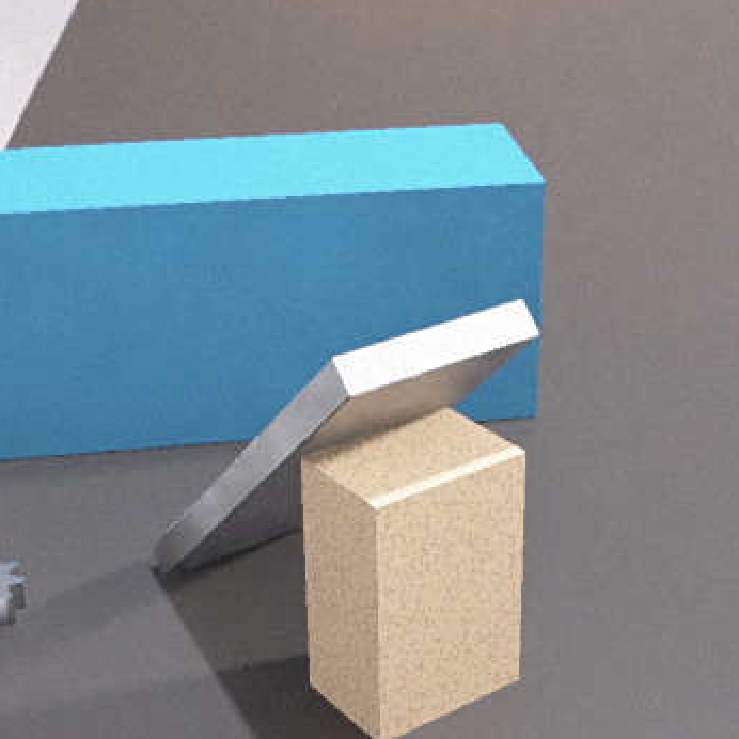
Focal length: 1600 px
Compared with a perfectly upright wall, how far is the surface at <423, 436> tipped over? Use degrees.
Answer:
90
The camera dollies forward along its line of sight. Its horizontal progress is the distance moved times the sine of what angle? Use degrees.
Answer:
65
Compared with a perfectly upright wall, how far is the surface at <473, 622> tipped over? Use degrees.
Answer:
0
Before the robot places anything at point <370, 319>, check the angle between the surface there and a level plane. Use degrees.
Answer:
90
